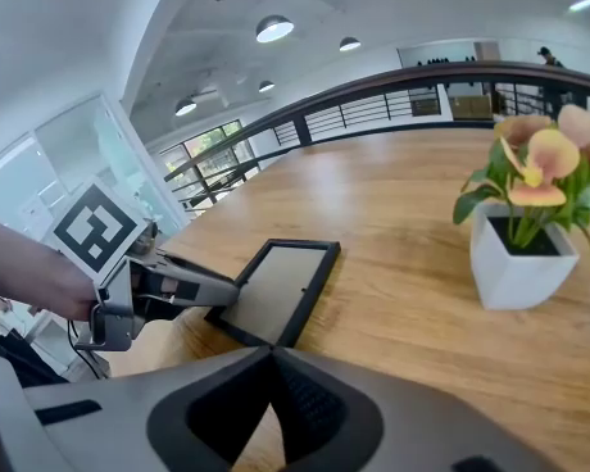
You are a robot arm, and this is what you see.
Measured from the camera, the spot at pixel x=293, y=85 is 503 cm away.
The offset in depth of the spot at pixel x=420, y=241 relative to the spot at pixel x=341, y=352 is 7 cm.
Of the two, the spot at pixel x=104, y=186 and the spot at pixel x=302, y=330, the farther is the spot at pixel x=302, y=330.
As the crow flies, the spot at pixel x=191, y=228 to the spot at pixel x=420, y=241 is 54 cm.
Ranking the spot at pixel x=328, y=77 and the spot at pixel x=191, y=228 by depth, the farther comes out as the spot at pixel x=328, y=77.
